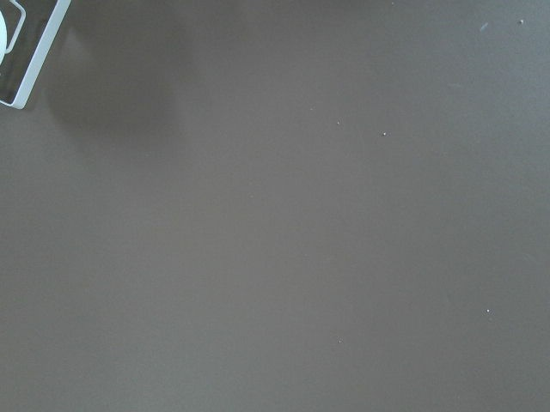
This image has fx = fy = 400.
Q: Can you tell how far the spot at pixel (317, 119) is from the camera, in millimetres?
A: 358 mm.
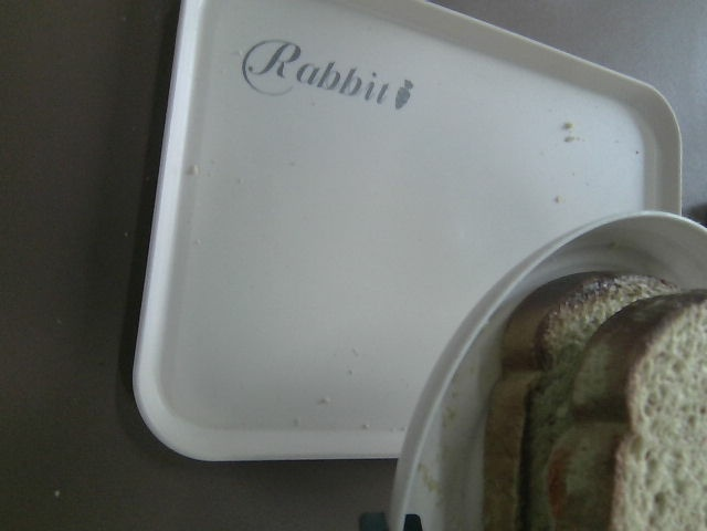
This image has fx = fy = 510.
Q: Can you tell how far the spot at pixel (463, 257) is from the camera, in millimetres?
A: 282 mm.
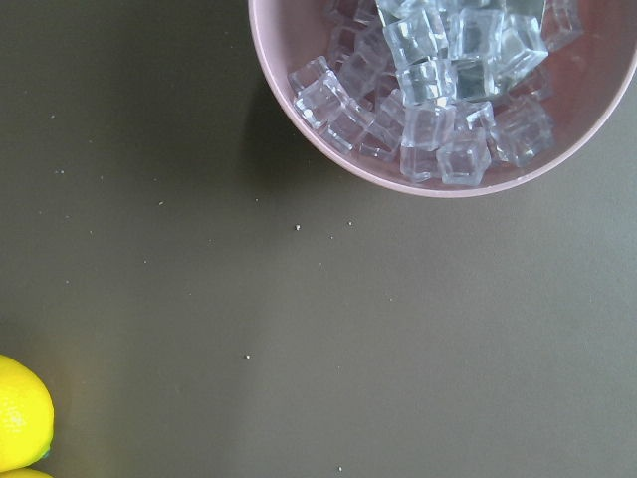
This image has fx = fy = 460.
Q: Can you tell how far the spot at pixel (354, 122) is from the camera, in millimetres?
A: 271 mm.
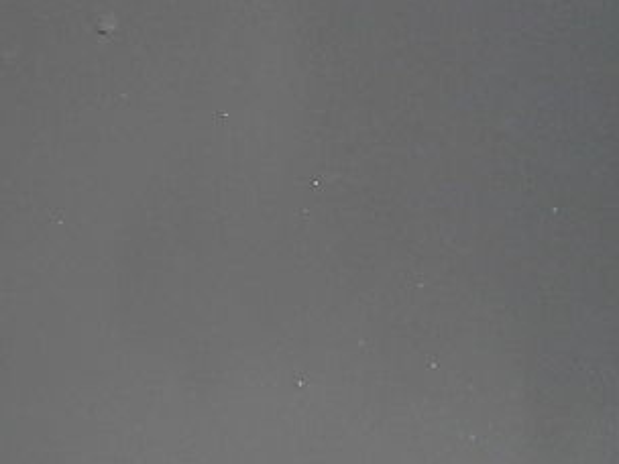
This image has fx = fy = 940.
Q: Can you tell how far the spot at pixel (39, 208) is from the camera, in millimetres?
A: 301 mm.
